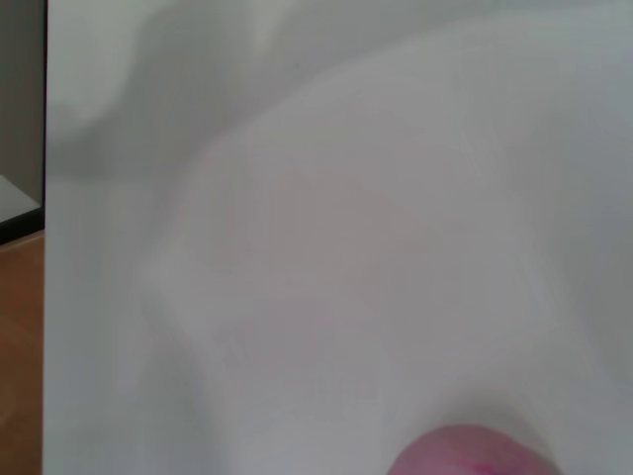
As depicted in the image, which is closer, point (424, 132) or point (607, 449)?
point (607, 449)

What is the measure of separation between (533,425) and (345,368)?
7.1 centimetres

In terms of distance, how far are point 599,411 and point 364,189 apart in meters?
0.128

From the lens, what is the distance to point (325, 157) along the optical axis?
28.5 cm

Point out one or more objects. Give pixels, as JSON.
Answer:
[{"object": "peach", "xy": [470, 451]}]

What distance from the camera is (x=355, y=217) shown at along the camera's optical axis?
0.874ft

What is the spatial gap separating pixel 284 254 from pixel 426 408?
0.298 ft

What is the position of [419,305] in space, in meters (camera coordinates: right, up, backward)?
(0.039, -0.027, -0.240)

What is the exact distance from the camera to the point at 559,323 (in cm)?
22.2

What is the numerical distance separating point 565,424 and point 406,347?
61mm

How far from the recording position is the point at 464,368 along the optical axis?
0.735 ft

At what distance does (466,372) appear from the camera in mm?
223

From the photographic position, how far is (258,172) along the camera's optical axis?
11.50 inches

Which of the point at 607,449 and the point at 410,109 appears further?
the point at 410,109

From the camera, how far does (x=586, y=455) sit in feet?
0.661

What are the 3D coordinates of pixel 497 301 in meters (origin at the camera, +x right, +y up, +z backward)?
(0.067, -0.024, -0.232)

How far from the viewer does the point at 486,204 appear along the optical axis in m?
0.252
